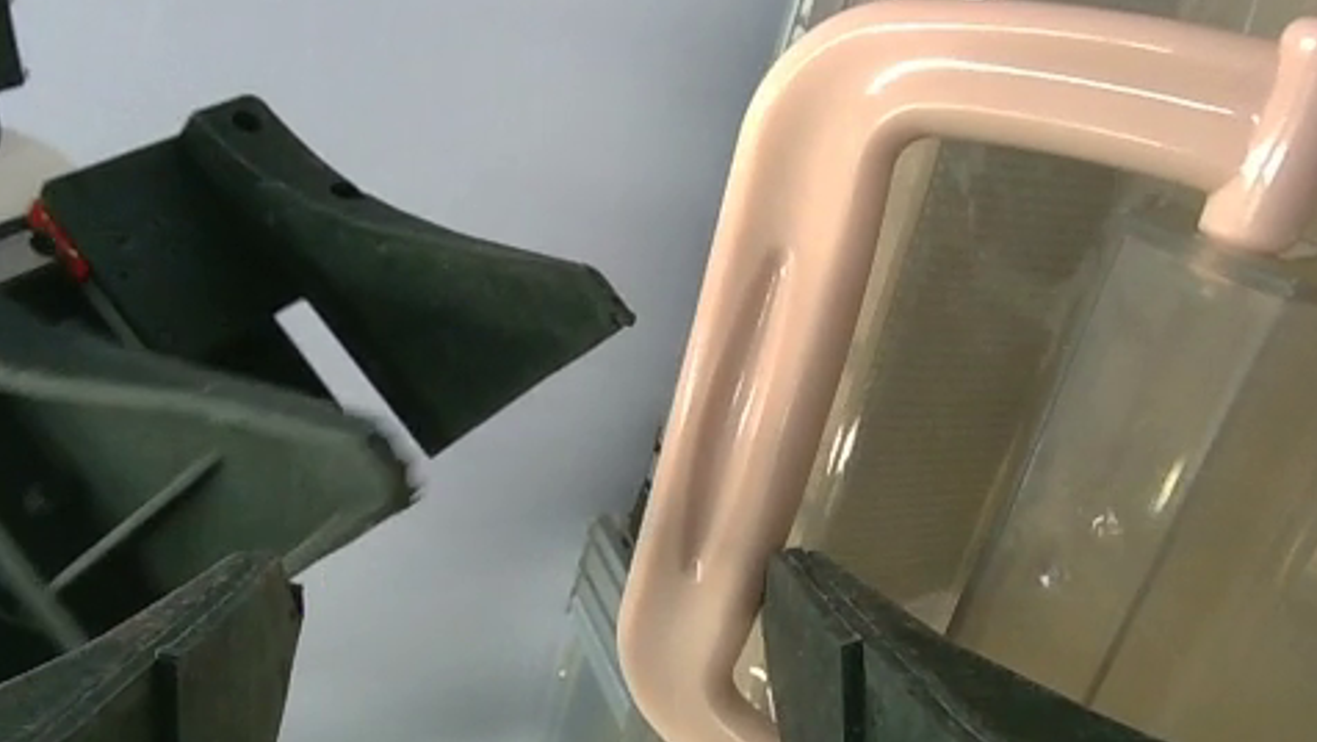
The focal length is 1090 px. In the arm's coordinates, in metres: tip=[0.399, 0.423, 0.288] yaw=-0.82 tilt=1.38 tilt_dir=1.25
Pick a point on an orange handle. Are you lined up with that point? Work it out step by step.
Orange handle: at (1238, 117)
Where the gripper would land, going straight down: (665, 565)
Offset right in the image ≈ 0.075 m
Offset up in the image ≈ 0.039 m
Image right, in the arm's axes = (cos(yaw), sin(yaw)) = (cos(-0.82), sin(-0.82)) = (0.682, -0.731)
Image up, in the arm's axes = (-sin(yaw), cos(yaw)) = (0.731, 0.682)
Move = offset right × image right + offset up × image up = 0.075 × (0.682, -0.731) + 0.039 × (0.731, 0.682) = (0.080, -0.028) m
Target = tip + move = (0.399, 0.423) + (0.080, -0.028) = (0.479, 0.395) m
Length of the move = √(0.080² + (-0.028)²) = 0.085 m
Lined up (within 0.02 m)? 0.085 ≥ 0.02, so no
